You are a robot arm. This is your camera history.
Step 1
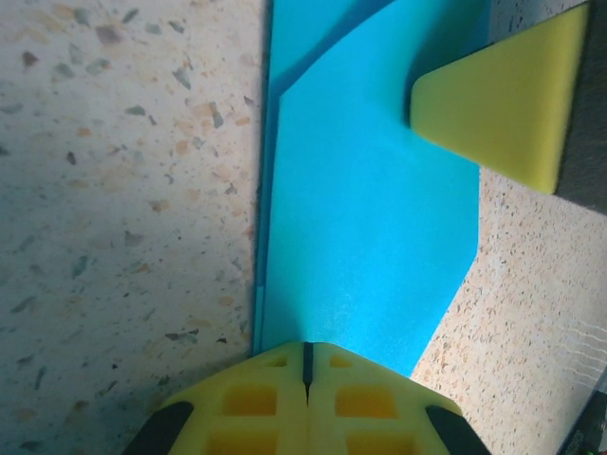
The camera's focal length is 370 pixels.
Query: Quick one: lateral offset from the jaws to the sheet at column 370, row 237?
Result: Roughly 0.6 inches to the right.
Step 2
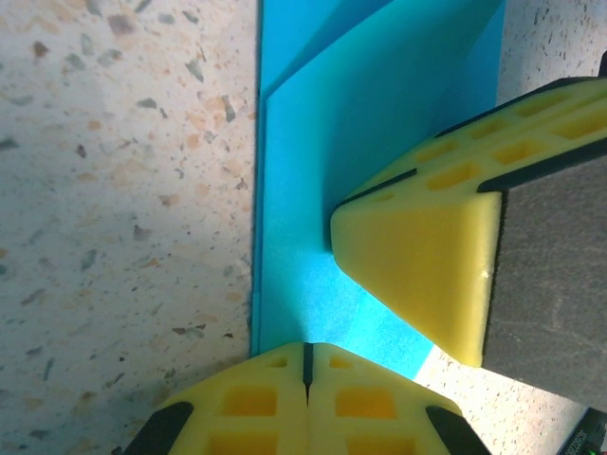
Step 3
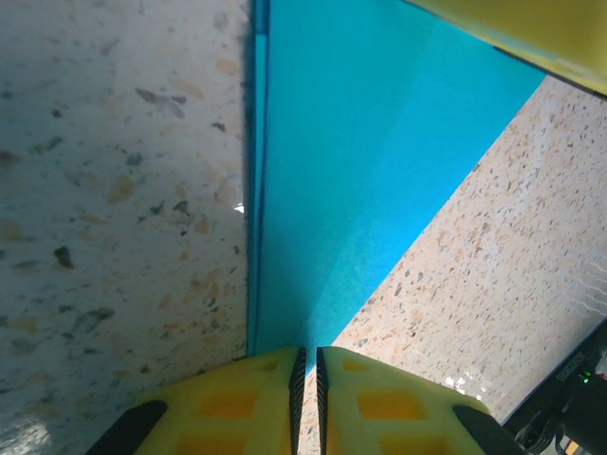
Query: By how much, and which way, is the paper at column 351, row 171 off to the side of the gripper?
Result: My estimate is 0.3 inches to the right.
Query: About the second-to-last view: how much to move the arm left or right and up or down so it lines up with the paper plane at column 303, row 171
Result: Move 0.1 inches to the left and 1.8 inches up.
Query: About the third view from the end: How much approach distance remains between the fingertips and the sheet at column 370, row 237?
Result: The sheet at column 370, row 237 is 0.8 inches ahead.
